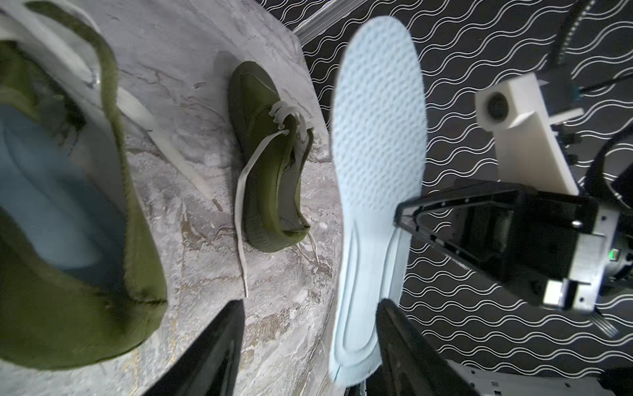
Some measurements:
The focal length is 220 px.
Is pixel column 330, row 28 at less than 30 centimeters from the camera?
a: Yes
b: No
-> b: No
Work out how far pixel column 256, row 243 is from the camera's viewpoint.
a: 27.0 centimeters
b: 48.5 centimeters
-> a: 27.0 centimeters
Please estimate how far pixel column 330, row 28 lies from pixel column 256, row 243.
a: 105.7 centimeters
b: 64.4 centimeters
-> b: 64.4 centimeters
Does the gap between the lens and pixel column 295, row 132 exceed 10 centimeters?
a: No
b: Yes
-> b: Yes
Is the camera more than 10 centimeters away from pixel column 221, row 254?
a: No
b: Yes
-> b: Yes
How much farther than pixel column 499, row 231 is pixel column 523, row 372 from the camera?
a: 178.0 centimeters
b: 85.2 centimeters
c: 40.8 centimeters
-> c: 40.8 centimeters
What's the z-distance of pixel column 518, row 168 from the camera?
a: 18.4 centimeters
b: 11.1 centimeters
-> a: 18.4 centimeters
